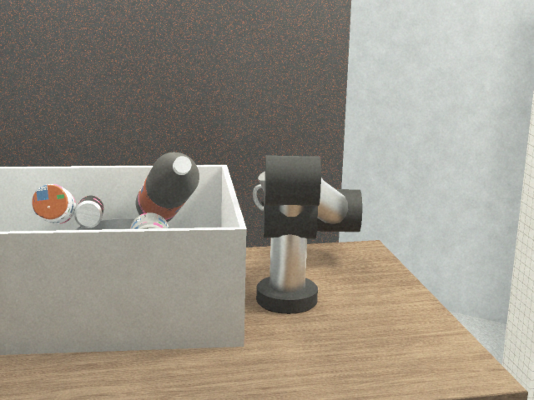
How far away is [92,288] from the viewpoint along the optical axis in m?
1.56

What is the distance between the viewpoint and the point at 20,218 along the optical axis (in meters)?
1.91

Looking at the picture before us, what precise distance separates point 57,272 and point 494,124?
253.6 cm

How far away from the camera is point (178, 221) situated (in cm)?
195.7

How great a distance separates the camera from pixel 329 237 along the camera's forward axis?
2.52 m

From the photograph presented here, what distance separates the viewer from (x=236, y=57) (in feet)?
7.57

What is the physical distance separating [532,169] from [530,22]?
2.539 ft

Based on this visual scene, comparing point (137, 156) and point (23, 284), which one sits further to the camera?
point (137, 156)

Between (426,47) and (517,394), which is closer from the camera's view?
(517,394)

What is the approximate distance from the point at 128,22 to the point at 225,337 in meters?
0.93

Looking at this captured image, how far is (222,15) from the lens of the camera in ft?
7.43

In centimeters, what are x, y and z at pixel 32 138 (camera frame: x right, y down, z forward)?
(-56.9, -14.9, 225.3)

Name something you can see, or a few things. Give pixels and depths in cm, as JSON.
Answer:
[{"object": "can", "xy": [88, 212], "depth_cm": 177.7}, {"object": "bottle", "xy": [168, 186], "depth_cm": 164.1}]

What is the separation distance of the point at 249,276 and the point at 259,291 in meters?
0.15

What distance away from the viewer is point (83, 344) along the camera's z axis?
1593 millimetres

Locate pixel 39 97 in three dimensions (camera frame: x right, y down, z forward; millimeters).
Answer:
(-547, -246, 2227)

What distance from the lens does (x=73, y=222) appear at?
75.93 inches

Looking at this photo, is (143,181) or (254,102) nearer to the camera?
(143,181)
